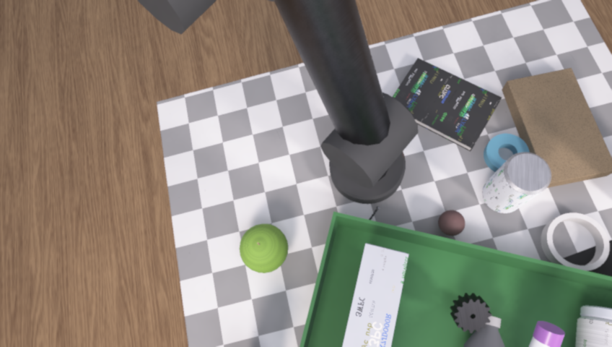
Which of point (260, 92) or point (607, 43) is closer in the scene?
point (260, 92)

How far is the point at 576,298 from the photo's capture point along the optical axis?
675mm

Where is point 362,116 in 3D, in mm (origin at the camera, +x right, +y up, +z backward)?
(73, 73, -550)

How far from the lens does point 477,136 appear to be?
76.6 cm

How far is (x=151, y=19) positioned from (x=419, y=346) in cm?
166.5

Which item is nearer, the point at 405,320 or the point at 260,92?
the point at 405,320

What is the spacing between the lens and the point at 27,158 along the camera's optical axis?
1.64 metres

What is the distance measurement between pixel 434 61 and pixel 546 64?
207 millimetres

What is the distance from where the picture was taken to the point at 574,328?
661mm

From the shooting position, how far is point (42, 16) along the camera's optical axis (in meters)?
1.86

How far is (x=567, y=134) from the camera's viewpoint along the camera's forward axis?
0.73 meters

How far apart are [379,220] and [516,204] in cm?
21.8

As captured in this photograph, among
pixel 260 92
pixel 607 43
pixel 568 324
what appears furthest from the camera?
pixel 607 43

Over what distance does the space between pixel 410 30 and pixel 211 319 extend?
1.34 m

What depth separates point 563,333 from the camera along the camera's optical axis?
50.4 centimetres

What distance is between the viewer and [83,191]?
5.153 feet

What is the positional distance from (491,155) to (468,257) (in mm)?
183

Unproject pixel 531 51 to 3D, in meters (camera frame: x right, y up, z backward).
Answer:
(0.433, 0.233, -0.824)

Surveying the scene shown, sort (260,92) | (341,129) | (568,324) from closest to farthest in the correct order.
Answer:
(341,129)
(568,324)
(260,92)

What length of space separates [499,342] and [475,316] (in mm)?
50

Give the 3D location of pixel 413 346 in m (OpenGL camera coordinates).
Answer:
(0.170, -0.272, -0.677)

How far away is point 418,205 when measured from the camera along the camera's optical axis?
75.1cm
